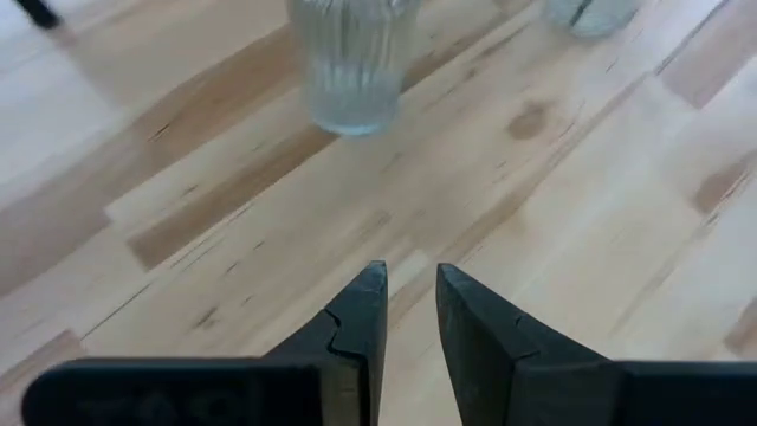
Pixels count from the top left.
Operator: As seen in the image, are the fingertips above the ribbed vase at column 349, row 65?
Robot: no
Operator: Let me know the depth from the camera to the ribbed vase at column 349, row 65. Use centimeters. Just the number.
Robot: 17.1
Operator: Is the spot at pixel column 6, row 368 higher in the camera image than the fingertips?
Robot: no
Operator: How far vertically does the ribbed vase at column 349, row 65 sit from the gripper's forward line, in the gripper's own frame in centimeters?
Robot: 6.0 up
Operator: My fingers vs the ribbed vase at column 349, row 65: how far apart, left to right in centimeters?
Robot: 2.5 to the left
